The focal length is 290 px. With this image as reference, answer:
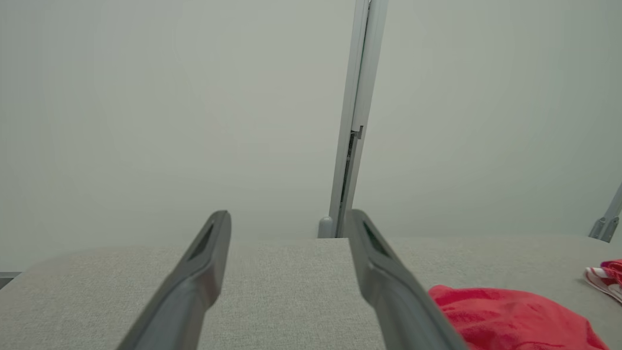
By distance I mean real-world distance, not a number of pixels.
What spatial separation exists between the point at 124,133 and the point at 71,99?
0.125 metres

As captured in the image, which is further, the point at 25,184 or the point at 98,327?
the point at 25,184

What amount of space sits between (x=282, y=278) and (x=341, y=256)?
0.105m

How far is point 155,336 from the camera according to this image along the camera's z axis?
2.14 inches

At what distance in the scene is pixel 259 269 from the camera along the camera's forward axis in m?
0.383

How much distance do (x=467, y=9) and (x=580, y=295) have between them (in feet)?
2.046

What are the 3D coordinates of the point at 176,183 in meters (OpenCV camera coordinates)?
(-0.338, 0.022, 0.708)

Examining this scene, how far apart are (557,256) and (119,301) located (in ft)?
2.180

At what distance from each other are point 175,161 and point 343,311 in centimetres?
55.5

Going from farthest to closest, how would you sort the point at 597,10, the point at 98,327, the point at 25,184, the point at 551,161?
1. the point at 551,161
2. the point at 597,10
3. the point at 25,184
4. the point at 98,327

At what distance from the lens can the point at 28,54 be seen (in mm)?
554

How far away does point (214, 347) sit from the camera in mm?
258

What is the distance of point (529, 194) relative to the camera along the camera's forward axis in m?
0.921

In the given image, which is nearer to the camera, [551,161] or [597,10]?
[597,10]

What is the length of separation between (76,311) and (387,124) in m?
0.709

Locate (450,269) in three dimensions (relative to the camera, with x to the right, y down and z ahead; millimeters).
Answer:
(202, 137, 418)

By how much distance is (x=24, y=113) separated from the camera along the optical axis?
23.13 inches

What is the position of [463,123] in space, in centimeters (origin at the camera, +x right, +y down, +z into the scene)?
(40.4, -13.4, 79.5)

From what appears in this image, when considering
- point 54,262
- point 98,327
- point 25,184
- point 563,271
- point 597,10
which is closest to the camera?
point 98,327

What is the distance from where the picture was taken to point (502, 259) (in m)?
0.459

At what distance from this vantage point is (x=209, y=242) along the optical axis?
8.2 cm

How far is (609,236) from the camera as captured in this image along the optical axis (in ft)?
3.418

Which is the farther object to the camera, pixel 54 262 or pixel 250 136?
pixel 250 136
